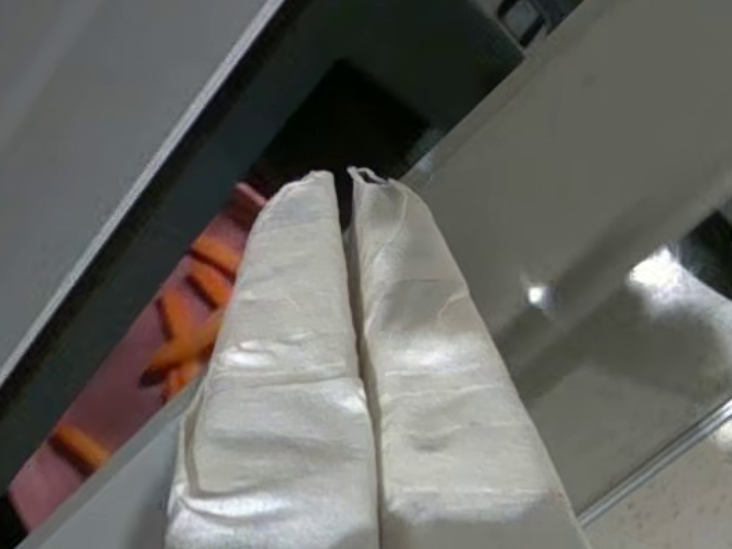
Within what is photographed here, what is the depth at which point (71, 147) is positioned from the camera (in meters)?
0.16

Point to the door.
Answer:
(655, 101)

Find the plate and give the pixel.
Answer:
[120,400]

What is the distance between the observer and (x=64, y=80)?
16.7cm

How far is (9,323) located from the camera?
163 millimetres

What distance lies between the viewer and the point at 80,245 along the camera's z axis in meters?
0.16

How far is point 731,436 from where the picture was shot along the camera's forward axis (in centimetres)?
37.0

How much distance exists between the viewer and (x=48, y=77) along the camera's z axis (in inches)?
6.69
